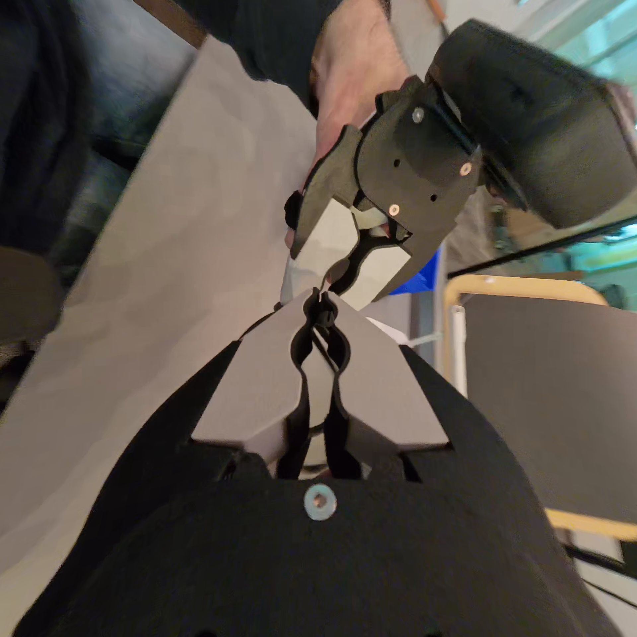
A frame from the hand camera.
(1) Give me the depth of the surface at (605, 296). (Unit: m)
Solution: 4.242 meters
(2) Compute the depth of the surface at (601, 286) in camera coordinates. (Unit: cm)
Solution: 430.7 centimeters
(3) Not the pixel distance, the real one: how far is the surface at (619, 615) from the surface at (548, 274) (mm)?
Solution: 3701 millimeters
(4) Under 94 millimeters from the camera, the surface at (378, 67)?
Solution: no
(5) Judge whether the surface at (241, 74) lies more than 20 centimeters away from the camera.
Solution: yes
